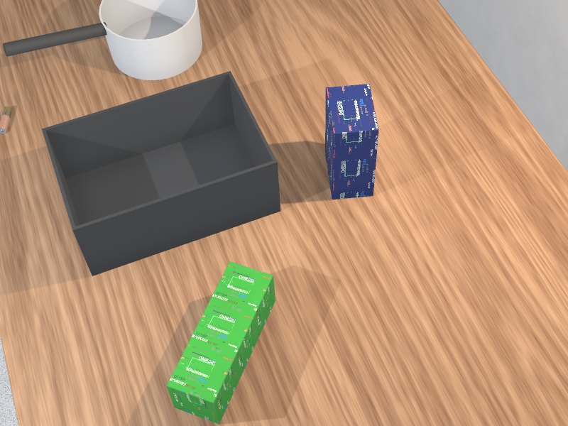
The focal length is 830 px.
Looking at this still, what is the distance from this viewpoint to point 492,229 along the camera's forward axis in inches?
49.31

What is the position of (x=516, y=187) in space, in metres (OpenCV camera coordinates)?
(0.363, -0.040, 1.297)

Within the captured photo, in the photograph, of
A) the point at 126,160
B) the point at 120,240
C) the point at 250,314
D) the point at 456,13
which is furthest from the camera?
the point at 456,13

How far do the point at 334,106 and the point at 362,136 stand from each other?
0.06m

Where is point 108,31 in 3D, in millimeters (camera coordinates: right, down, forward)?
(-297, -306, 1404)

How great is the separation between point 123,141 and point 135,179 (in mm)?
63

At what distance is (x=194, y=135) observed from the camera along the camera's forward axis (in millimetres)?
1374

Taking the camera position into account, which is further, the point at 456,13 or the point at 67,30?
the point at 456,13

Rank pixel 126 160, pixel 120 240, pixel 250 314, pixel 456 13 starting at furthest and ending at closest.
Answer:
pixel 456 13, pixel 126 160, pixel 120 240, pixel 250 314

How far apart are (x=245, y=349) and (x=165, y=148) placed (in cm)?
41.2

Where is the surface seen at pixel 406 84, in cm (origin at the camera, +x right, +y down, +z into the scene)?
(21.1, -22.2, 143.4)

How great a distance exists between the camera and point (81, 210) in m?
1.30

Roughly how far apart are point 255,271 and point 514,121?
1.753 ft

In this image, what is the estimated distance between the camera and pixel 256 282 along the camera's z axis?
3.709ft

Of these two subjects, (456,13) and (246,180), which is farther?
(456,13)

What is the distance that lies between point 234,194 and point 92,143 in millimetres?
258

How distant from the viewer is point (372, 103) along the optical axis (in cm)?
120.0

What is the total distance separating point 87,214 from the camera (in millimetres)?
1292

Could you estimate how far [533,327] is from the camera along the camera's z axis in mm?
1155

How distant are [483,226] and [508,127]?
209 millimetres

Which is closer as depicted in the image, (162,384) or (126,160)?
(162,384)

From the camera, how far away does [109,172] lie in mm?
1339

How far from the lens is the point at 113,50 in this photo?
4.729 ft
